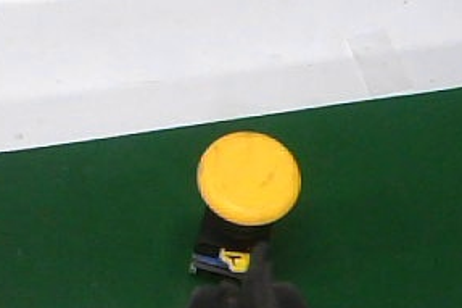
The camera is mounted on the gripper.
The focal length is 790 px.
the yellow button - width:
1.5 inches
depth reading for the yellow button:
11.8 inches
